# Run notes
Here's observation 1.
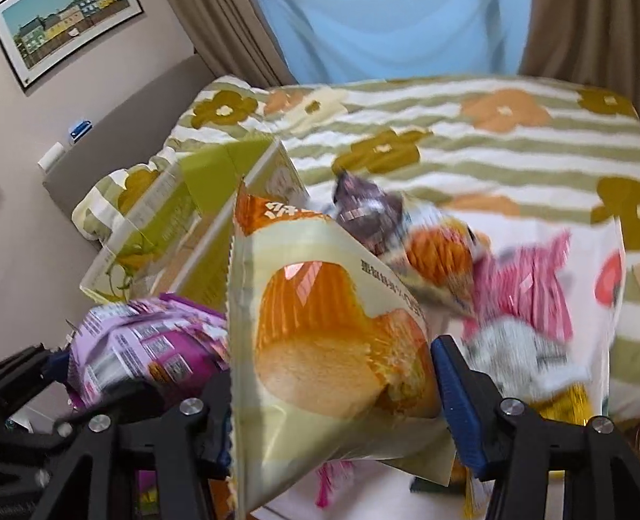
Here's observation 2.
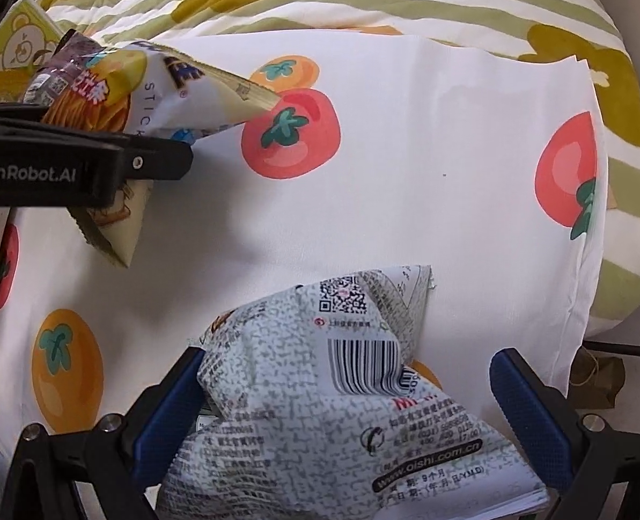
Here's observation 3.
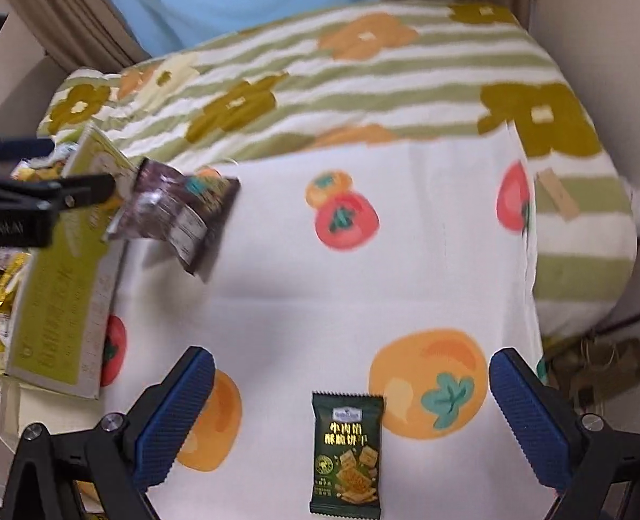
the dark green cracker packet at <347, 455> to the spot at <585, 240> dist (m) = 0.444
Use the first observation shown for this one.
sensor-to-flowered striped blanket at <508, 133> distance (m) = 0.745
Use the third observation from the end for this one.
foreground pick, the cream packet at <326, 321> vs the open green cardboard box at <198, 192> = cream packet
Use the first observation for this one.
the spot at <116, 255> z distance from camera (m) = 0.464
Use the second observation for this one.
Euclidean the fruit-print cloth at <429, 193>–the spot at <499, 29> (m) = 0.463
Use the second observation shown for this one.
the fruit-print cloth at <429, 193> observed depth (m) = 0.149
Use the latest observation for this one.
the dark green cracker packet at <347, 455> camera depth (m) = 0.193
